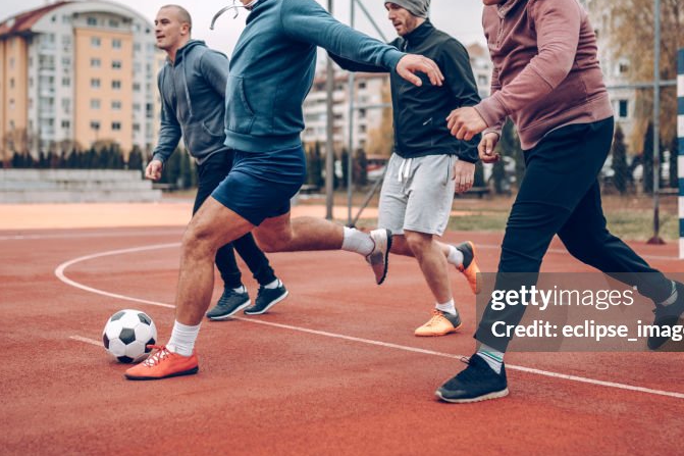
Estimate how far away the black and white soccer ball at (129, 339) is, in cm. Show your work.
Endpoints: (101, 336), (157, 336)
Real span ≈ 30.4 cm
Span in the image = 157 - 101 = 56 px
Focal length ≈ 890 px
Distance from the camera = focal length * real span / span in the image = 890 * 30.4 / 56 = 483.1 cm
